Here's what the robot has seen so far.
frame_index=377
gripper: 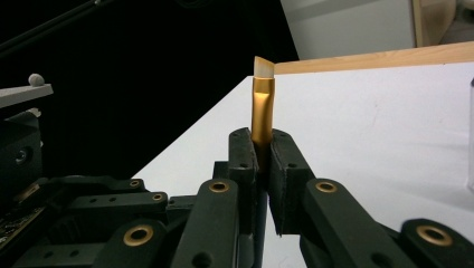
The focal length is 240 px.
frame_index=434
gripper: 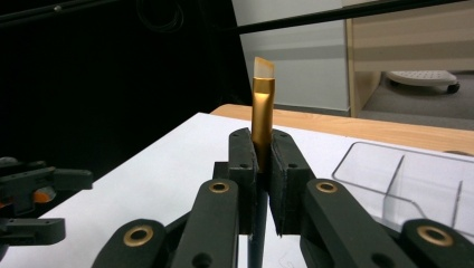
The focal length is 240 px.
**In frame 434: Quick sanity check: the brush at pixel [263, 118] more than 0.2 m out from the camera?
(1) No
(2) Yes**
1

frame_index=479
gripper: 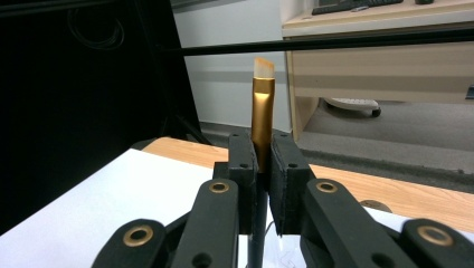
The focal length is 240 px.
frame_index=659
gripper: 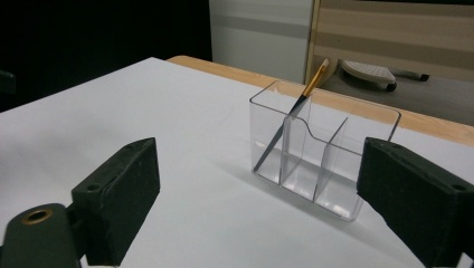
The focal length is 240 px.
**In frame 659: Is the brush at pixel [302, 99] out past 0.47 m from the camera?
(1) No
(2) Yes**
1

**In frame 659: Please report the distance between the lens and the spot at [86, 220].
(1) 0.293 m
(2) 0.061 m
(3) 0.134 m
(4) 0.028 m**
2

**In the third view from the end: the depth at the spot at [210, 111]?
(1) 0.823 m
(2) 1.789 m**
2

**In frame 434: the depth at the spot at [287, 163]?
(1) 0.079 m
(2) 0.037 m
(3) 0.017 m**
1

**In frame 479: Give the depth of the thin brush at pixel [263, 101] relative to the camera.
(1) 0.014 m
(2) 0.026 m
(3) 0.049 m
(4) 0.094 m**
4

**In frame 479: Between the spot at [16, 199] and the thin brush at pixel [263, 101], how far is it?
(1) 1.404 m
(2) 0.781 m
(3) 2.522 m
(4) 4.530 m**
1

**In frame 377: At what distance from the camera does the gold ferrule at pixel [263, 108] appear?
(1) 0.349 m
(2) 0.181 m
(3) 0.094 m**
3

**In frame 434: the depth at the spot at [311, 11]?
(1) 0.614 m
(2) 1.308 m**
2

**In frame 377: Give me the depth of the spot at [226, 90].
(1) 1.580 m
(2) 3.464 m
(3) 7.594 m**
1

